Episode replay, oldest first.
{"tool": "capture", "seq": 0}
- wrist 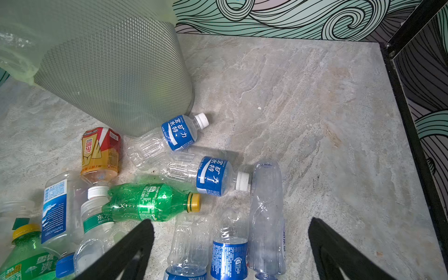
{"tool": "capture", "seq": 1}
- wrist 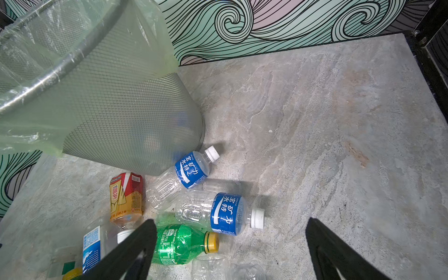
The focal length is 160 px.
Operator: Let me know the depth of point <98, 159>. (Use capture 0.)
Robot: 30.2 cm
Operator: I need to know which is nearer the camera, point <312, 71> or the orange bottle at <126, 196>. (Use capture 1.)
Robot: the orange bottle at <126, 196>
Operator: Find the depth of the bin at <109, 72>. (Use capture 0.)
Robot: 20.9 cm
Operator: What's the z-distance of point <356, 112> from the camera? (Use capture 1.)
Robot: 33.8 cm
